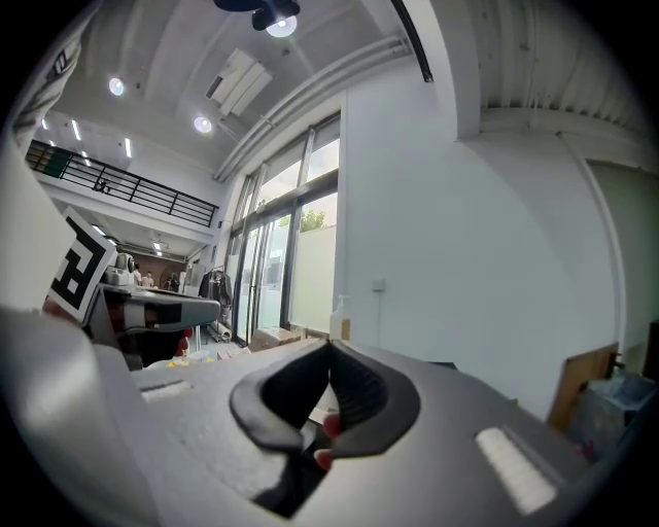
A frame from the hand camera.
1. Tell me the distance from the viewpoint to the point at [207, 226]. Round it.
165 inches
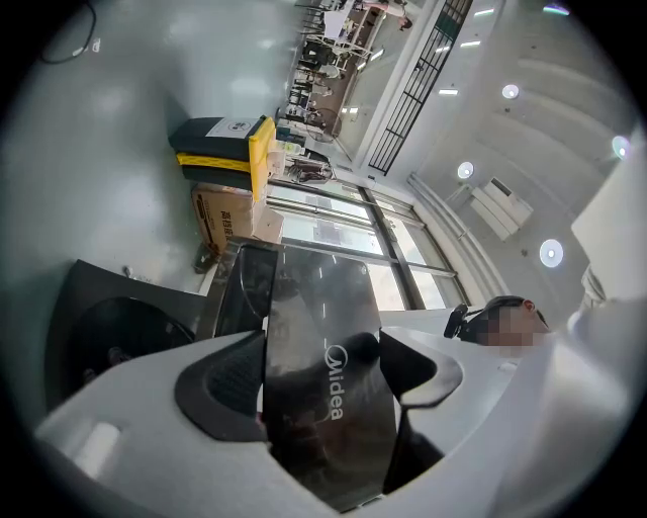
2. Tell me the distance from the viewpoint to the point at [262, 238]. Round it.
49 inches
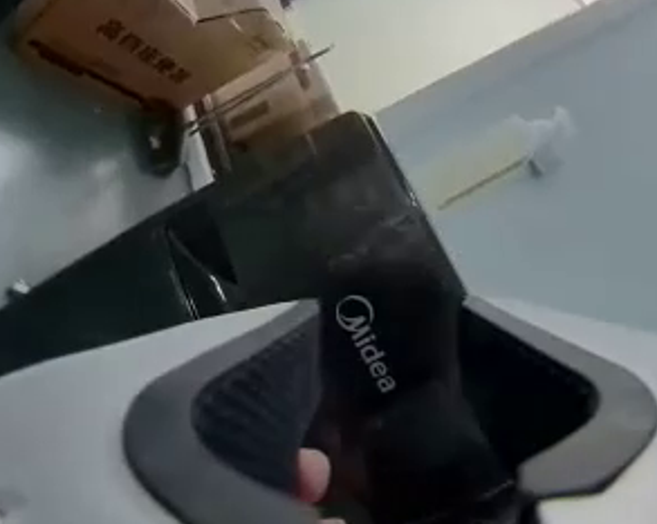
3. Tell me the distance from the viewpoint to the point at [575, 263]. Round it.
32 inches
